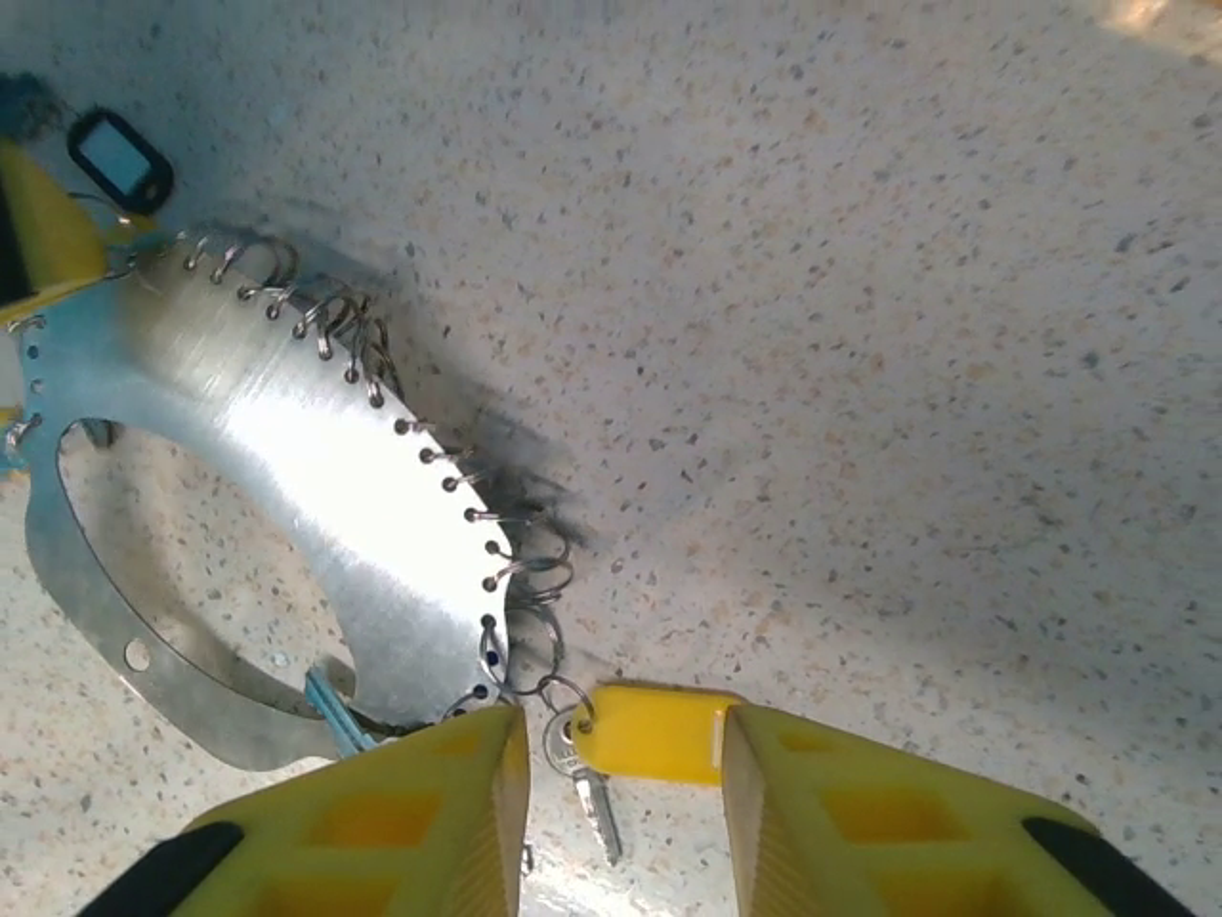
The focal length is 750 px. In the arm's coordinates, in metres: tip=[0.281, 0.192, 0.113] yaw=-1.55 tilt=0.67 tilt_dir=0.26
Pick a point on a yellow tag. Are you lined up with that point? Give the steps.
Yellow tag: pixel (653, 734)
Where the gripper would land, going straight down: (697, 672)
Offset right in the picture ≈ -0.011 m
Offset up in the picture ≈ -0.016 m
Picture right, in the arm's axes = (cos(yaw), sin(yaw)) = (cos(-1.55), sin(-1.55)) = (0.021, -1.000)
Picture up, in the arm's axes = (-sin(yaw), cos(yaw)) = (1.000, 0.021)
Move = offset right × picture right + offset up × picture up = -0.011 × (0.021, -1.000) + (-0.016) × (1.000, 0.021) = (-0.016, 0.011) m
Target = tip + move = (0.281, 0.192) + (-0.016, 0.011) = (0.265, 0.203) m
Length of the move = √((-0.016)² + 0.011²) = 0.019 m
Lined up (within 0.02 m)? 0.019 < 0.02, so yes
